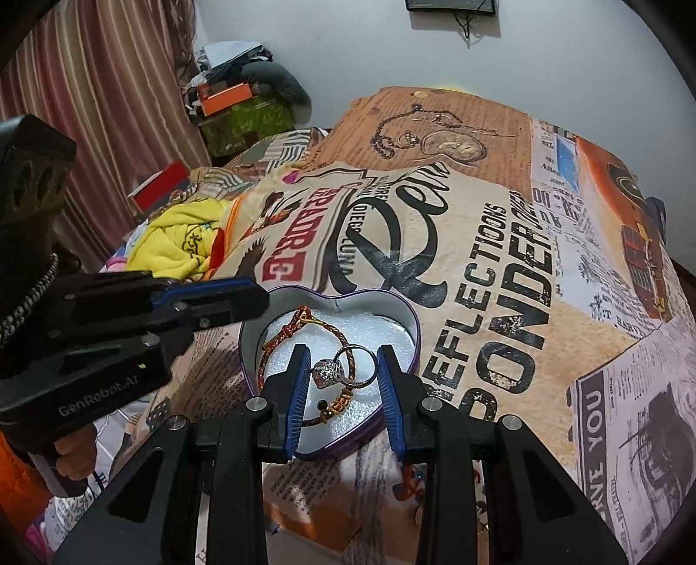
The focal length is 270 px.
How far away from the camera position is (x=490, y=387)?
0.137 metres

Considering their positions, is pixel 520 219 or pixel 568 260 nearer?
pixel 568 260

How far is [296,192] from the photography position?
343 mm

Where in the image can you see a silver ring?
(326, 372)

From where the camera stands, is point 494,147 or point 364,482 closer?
point 364,482

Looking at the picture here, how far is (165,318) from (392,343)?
0.113 metres

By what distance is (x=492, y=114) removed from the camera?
452 mm

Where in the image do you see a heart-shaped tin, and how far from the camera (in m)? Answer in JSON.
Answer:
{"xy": [414, 324], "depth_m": 0.138}

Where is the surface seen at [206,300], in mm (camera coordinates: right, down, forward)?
(-61, 6, 113)

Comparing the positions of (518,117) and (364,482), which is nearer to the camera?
(364,482)

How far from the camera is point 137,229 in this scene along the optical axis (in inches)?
26.33

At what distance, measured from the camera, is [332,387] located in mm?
132

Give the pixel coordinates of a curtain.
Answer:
[87,109]

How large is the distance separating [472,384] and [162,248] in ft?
1.595

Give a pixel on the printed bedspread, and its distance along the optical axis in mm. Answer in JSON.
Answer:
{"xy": [500, 244], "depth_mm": 182}

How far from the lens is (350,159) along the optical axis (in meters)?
0.433

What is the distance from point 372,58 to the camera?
3.263 ft

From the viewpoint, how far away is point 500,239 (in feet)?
0.605

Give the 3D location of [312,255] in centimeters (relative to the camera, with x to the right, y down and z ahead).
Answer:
(-2.2, -2.6, 21.4)

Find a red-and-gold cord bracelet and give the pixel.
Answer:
[263, 365]

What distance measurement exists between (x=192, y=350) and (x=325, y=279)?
126 mm

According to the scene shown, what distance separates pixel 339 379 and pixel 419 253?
0.115m
